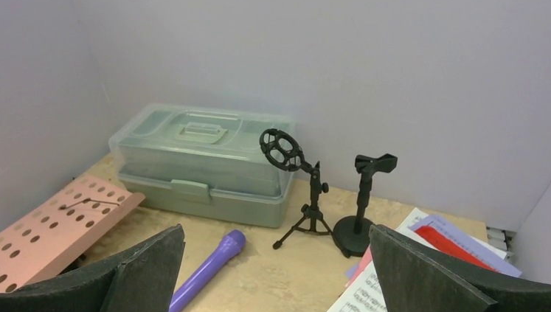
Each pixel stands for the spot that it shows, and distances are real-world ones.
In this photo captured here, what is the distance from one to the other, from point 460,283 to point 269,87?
739 millimetres

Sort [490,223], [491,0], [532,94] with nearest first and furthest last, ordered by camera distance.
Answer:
[491,0] < [532,94] < [490,223]

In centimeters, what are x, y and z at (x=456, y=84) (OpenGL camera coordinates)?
(35.2, 13.9, -60.9)

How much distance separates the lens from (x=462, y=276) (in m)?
0.08

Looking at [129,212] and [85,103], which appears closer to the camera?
[129,212]

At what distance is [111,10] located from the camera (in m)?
0.84

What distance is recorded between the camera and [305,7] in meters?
0.64

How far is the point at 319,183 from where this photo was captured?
0.64 m

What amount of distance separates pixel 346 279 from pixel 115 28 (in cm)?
86.2

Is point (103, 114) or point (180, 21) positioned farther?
point (103, 114)

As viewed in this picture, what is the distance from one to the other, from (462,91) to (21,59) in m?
1.01

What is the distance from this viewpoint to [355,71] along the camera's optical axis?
0.68m

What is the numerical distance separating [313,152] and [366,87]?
231 millimetres

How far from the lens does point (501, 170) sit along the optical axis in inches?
26.42

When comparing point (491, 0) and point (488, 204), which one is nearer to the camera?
point (491, 0)

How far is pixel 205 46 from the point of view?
786 millimetres

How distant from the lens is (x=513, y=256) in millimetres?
719

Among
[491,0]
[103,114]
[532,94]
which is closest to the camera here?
[491,0]

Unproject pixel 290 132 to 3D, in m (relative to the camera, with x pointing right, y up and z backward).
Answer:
(0.035, 0.055, -0.751)

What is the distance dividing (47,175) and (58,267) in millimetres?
365

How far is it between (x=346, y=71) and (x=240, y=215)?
40.5 centimetres

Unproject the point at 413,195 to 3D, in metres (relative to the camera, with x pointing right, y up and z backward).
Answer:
(0.347, -0.100, -0.798)

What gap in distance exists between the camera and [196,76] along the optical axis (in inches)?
33.53
